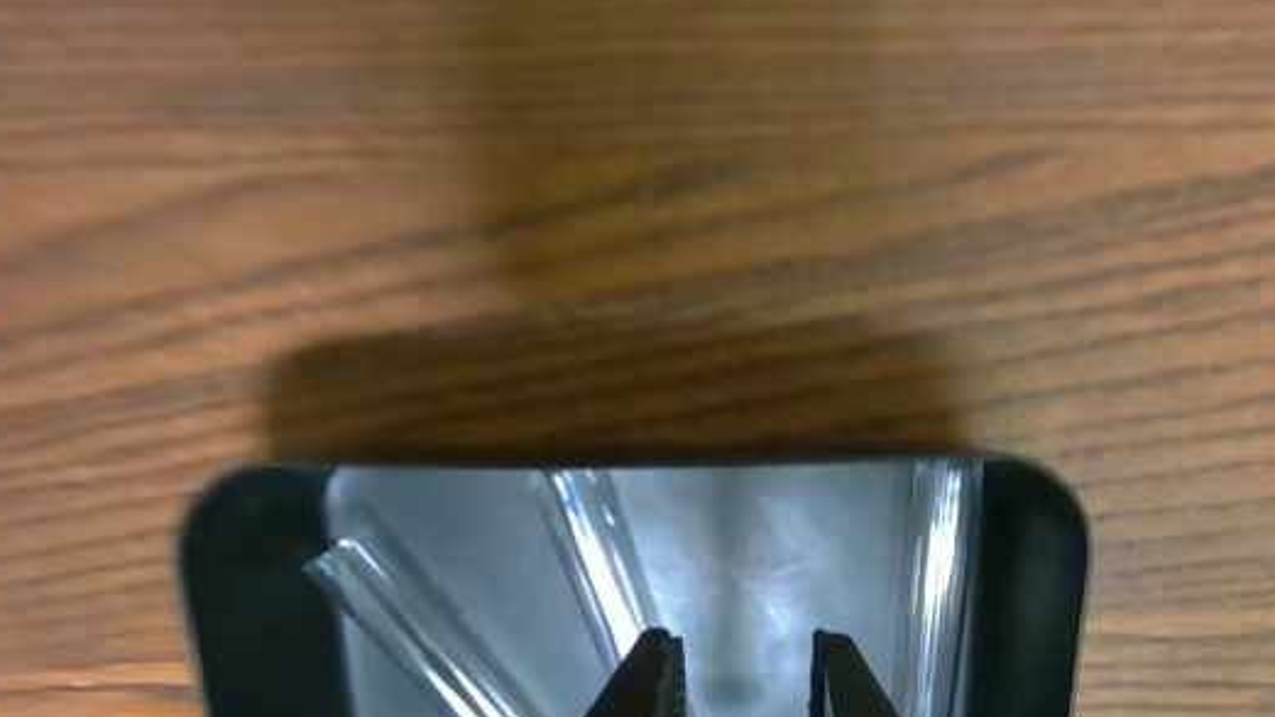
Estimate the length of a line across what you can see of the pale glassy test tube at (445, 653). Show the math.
Real size ≈ 2.0 cm
Opposite edges: (415, 681), (469, 632)
Size in the image = √((469 − 415)² + (681 − 632)²) = 73 px
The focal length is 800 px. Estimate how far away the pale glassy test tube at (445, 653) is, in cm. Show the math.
Depth = focal length × real size / size in the image = 800 × 2.0 / 73 = 21.9 cm
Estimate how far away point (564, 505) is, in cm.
20.1
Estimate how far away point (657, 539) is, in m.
0.204
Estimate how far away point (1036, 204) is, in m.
0.192
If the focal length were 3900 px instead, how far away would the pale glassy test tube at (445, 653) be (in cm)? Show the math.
Depth = focal length × real size / size in the image = 3900 × 2.0 / 73 = 106.8 cm
